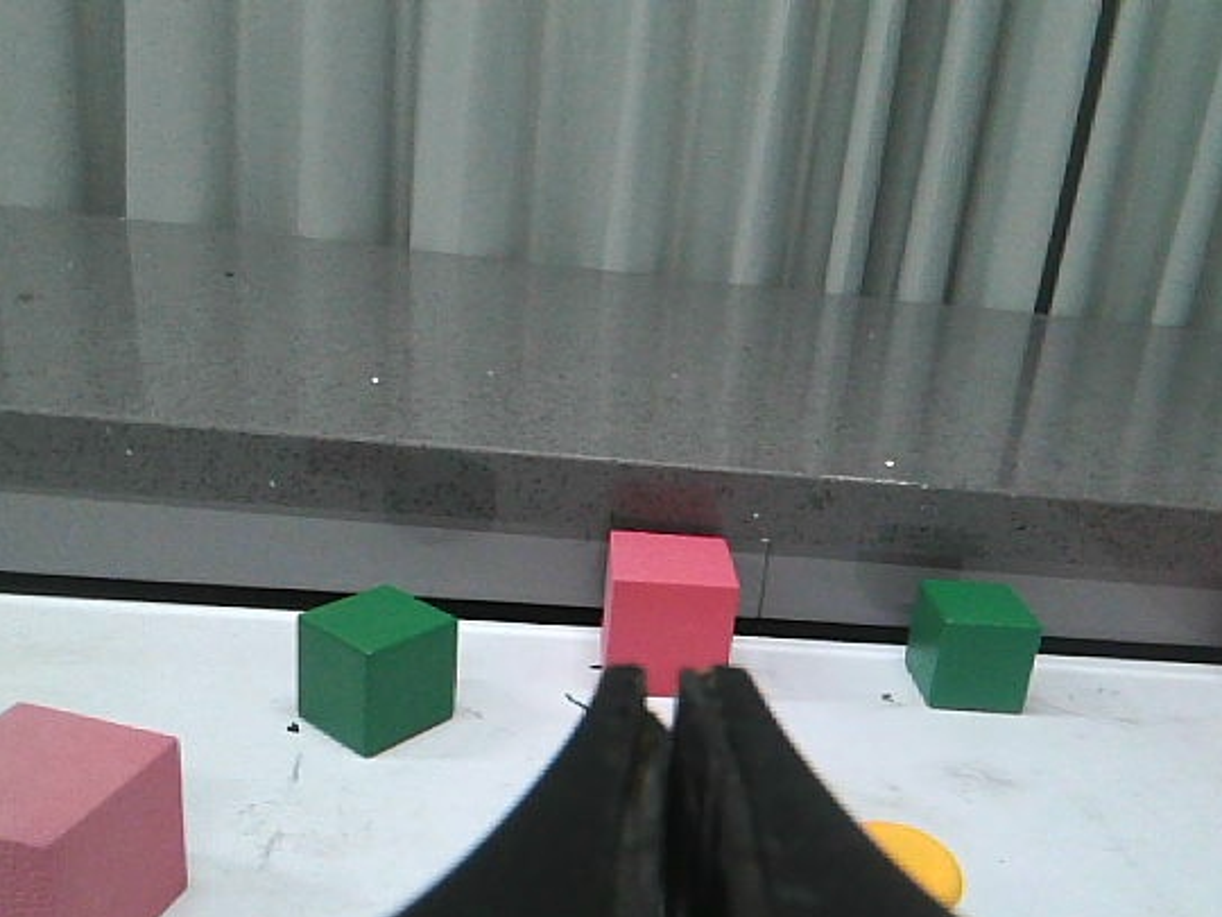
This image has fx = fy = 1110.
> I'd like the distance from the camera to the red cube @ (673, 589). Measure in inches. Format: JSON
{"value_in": 20}
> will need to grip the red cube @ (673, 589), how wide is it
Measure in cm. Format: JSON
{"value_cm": 6}
